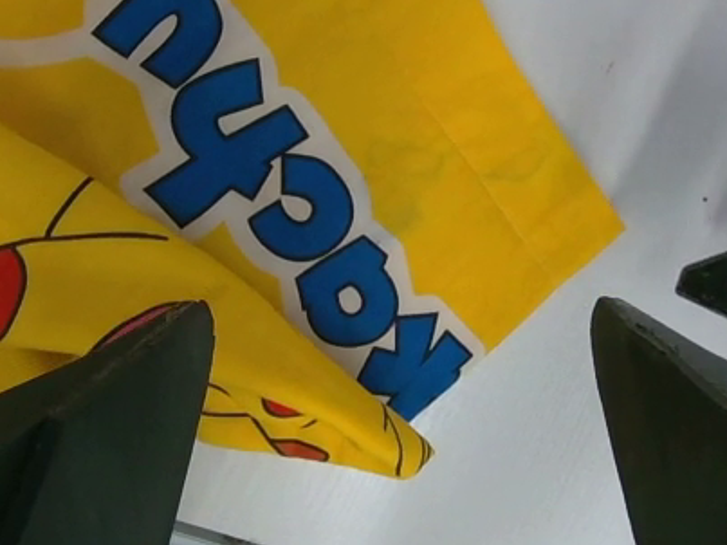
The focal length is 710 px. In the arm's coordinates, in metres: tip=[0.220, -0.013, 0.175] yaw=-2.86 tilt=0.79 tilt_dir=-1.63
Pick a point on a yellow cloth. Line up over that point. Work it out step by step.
Yellow cloth: pixel (103, 8)
Spot straight below the gripper: (284, 219)
Offset right in the image ≈ -0.067 m
Offset up in the image ≈ 0.084 m
Image right, in the arm's axes = (cos(yaw), sin(yaw)) = (cos(-2.86), sin(-2.86)) = (-0.961, -0.278)
Image up, in the arm's axes = (-sin(yaw), cos(yaw)) = (0.278, -0.961)
Move = offset right × image right + offset up × image up = -0.067 × (-0.961, -0.278) + 0.084 × (0.278, -0.961) = (0.088, -0.062) m
Target = tip + move = (0.220, -0.013) + (0.088, -0.062) = (0.308, -0.075) m
Length of the move = √(0.088² + (-0.062)²) = 0.108 m
Lined up before moving (within 0.02 m)? 0.108 ≥ 0.02, so no
